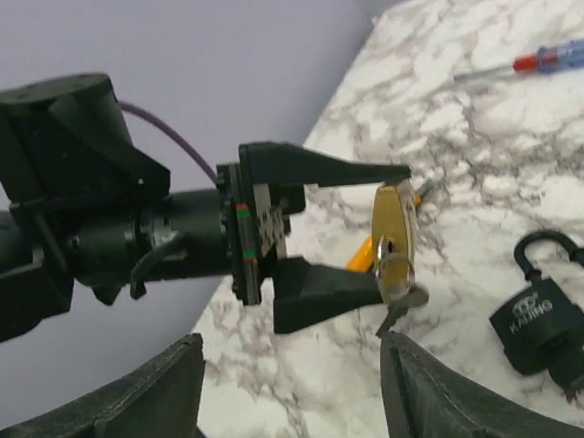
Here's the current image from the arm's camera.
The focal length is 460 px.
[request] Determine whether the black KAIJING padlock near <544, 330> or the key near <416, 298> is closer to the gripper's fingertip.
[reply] key
